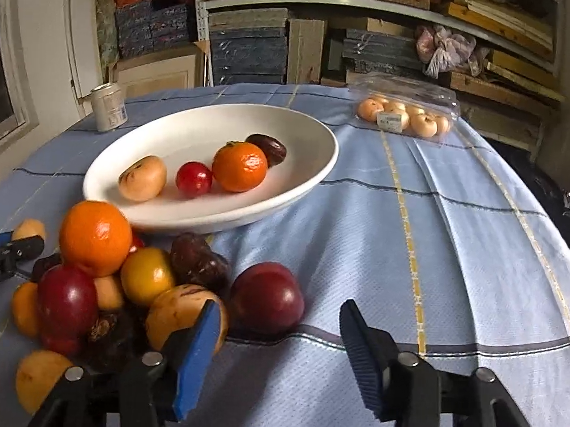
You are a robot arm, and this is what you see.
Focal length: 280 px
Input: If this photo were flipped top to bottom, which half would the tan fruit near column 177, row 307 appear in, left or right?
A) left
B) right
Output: A)
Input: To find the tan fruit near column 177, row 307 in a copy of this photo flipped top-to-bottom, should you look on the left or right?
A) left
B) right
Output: A)
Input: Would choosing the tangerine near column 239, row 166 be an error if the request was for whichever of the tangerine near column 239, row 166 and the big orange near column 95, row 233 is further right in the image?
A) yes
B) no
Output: B)
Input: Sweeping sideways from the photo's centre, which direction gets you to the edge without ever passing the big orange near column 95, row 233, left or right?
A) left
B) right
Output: B)
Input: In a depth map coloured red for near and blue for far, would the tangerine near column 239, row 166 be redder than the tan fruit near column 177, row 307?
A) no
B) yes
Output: A)
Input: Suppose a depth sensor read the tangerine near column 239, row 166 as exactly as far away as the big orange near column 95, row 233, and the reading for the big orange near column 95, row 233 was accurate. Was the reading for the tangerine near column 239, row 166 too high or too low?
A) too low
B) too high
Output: A)
